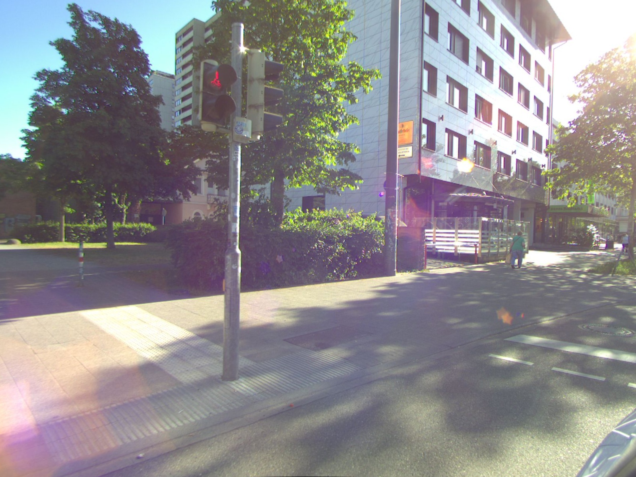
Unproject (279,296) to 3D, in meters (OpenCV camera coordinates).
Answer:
(-0.82, 1.17, 8.25)

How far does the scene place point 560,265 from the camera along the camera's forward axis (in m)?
17.8

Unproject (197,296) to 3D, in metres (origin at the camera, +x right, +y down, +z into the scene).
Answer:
(-2.41, 1.12, 7.83)

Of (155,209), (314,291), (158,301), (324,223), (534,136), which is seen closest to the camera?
(158,301)

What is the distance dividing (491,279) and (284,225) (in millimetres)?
6640

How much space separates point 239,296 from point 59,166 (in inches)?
579

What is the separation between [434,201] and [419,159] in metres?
4.77

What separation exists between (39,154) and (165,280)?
12.1m

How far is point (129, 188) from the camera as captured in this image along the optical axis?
1770 centimetres

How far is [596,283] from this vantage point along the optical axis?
12.1 meters

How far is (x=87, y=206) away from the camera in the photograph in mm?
30816

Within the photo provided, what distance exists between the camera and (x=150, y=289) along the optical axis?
27.1 feet

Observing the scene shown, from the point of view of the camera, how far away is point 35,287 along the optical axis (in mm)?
7697

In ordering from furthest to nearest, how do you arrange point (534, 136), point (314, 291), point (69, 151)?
point (534, 136), point (69, 151), point (314, 291)

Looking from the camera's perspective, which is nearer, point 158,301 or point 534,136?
point 158,301

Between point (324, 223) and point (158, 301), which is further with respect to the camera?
point (324, 223)

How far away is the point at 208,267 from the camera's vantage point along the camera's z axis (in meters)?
8.60

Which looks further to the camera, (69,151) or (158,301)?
(69,151)

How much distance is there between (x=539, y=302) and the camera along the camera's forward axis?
28.0ft

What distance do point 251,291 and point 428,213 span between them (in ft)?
61.1

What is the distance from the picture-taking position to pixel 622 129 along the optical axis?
1792cm

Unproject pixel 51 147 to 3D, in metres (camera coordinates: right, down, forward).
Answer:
(-11.25, -3.70, 16.31)

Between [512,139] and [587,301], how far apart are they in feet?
83.7
